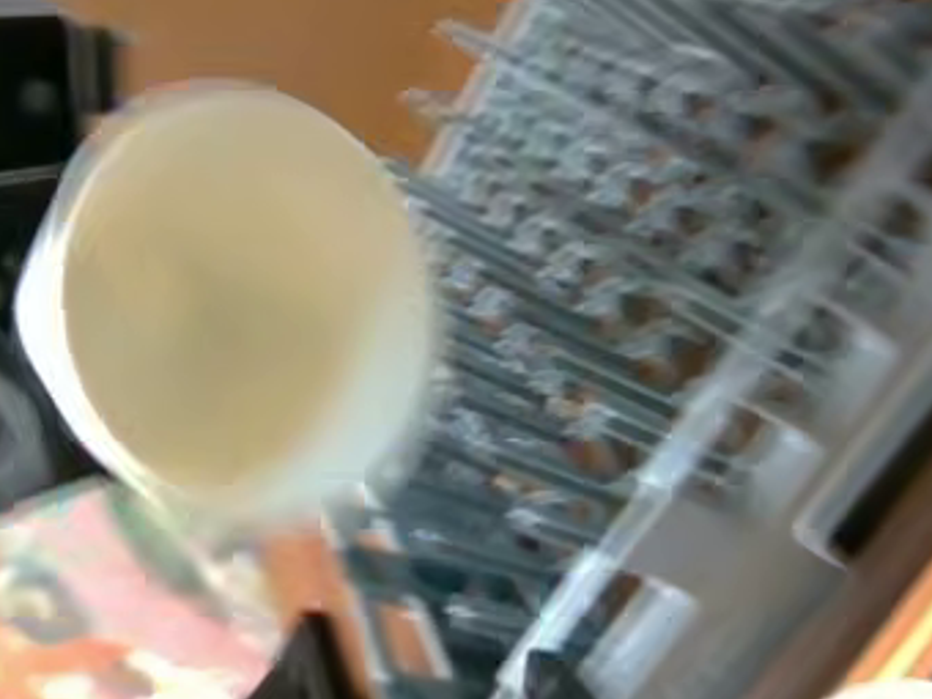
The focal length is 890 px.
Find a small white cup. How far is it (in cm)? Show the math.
Location: (228, 322)
Edge pixels: (59, 404), (402, 204)
Size in the image = √((402 - 59)² + (404 - 204)²) = 397 px
Actual size ≈ 6.7 cm
Distance = focal length × actual size / size in the image = 890 × 6.7 / 397 = 15.0 cm
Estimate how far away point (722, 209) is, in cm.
43.0
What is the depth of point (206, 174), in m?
0.150
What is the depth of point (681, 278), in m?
0.441
